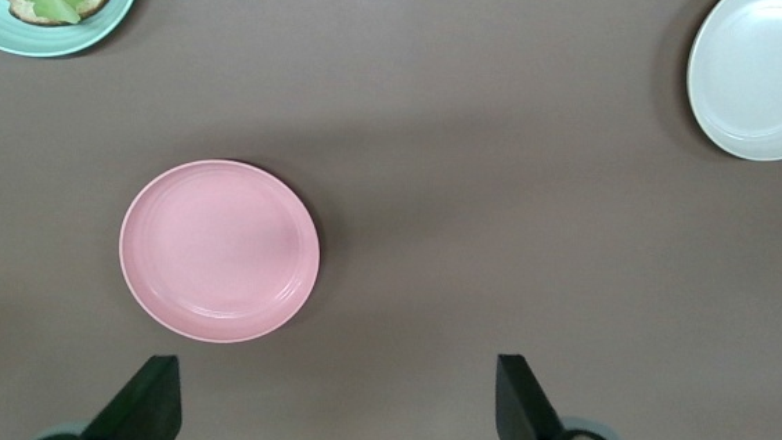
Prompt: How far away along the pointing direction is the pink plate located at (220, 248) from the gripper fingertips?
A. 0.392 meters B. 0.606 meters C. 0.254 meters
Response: A. 0.392 meters

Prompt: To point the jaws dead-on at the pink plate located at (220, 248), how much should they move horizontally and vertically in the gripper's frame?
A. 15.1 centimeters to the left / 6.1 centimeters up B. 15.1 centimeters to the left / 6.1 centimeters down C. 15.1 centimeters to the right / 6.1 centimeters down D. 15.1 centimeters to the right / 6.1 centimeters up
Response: B. 15.1 centimeters to the left / 6.1 centimeters down

